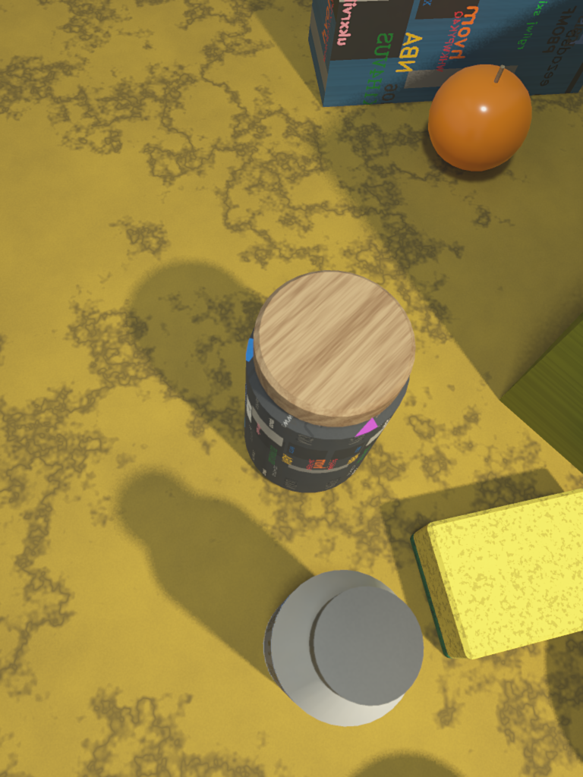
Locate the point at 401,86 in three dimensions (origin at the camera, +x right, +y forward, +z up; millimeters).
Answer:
(72, 415, 197)

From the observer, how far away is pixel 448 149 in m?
0.383

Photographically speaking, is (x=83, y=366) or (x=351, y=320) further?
(x=83, y=366)

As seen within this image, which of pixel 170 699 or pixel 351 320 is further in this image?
pixel 170 699

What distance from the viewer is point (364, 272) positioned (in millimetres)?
376

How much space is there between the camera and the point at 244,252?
375mm

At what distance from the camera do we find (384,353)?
22.8cm

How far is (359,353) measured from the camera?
0.228 metres

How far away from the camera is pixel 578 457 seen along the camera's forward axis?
33.2 cm

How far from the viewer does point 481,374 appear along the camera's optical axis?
1.169 feet

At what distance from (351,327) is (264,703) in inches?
6.93

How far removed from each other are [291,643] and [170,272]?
0.767 feet

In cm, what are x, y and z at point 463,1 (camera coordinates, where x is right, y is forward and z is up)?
(9.8, 36.4, 22.1)

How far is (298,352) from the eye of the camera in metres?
0.226

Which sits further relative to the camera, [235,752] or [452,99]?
[452,99]

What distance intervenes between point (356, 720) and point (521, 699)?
13.7 cm

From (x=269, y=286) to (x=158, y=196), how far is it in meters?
0.091
